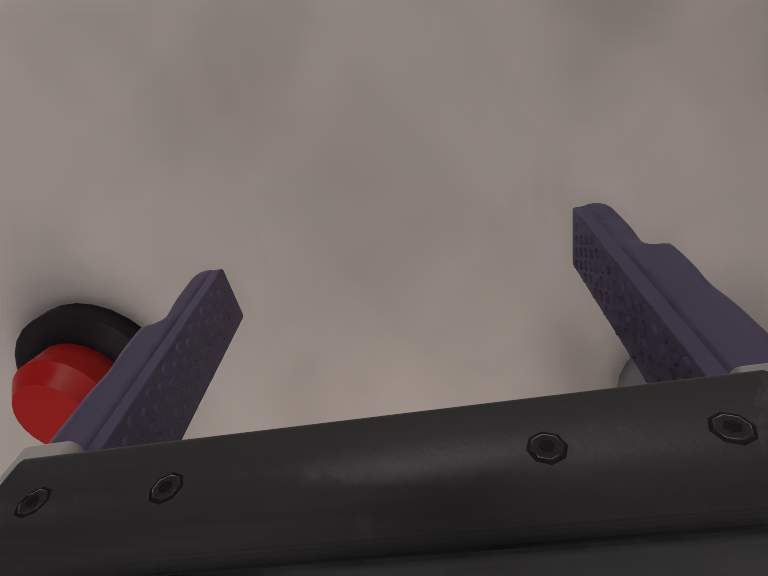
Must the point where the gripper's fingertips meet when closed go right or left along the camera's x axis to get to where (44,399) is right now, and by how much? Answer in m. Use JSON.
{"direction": "left", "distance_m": 0.153}

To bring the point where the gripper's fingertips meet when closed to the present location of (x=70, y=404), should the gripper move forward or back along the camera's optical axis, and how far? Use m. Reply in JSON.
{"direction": "forward", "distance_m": 0.054}

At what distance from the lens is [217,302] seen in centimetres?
14.8

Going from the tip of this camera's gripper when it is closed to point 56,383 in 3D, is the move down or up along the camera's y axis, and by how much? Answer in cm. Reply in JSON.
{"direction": "down", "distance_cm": 4.9}

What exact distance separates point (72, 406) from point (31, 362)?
0.03m

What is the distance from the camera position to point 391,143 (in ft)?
0.57

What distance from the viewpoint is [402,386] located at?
0.731 ft

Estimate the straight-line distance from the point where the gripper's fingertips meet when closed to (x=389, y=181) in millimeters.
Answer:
44

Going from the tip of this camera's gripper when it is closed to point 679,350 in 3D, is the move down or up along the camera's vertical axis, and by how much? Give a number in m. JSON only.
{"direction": "down", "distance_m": 0.019}

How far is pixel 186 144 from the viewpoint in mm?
185

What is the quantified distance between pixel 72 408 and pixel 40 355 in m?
0.03

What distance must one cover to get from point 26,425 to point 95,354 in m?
0.04

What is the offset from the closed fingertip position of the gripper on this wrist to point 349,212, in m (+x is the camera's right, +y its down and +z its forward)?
(-0.017, -0.023, 0.036)

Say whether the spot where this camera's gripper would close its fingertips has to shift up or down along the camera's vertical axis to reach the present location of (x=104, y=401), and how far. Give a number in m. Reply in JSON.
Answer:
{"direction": "down", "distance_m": 0.032}

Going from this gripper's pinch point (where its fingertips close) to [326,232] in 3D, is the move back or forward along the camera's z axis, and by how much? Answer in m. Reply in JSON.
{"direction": "forward", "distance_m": 0.041}

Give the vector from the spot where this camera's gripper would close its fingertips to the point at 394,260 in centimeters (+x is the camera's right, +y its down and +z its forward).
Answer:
(0.1, -0.4, 4.2)

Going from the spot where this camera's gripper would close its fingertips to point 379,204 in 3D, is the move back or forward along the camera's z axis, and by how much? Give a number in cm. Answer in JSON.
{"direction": "forward", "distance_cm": 3.3}

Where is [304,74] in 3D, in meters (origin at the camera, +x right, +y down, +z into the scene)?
(-0.028, -0.076, 0.168)

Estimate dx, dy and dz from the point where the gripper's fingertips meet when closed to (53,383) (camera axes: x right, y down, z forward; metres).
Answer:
(-0.147, 0.049, 0.052)

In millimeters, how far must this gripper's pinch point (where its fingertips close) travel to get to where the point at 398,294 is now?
50
